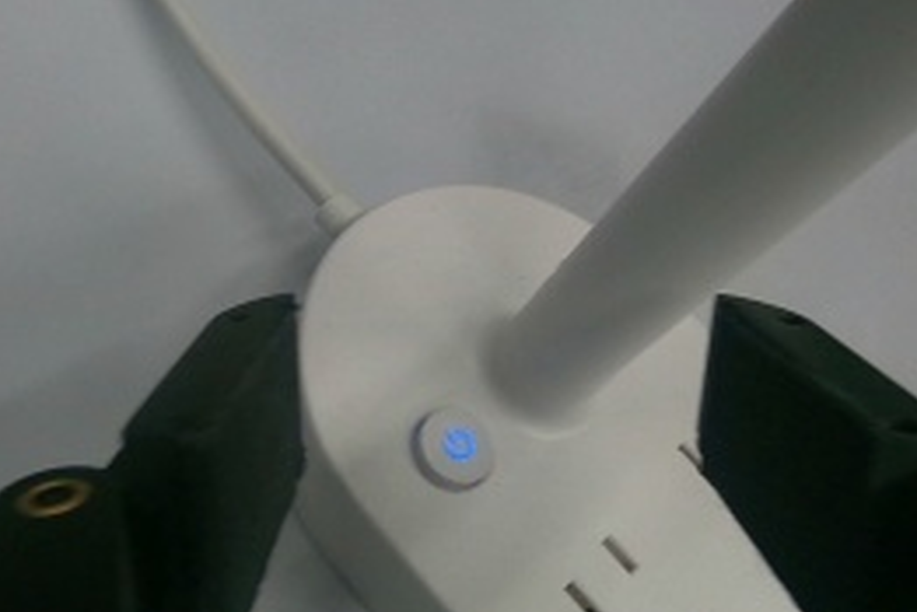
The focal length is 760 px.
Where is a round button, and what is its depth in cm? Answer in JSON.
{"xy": [453, 438], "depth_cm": 14.2}
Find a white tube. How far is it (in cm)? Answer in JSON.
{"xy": [915, 12], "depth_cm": 7.8}
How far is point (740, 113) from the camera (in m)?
0.096
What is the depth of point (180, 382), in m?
0.078
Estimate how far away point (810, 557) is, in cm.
8.0
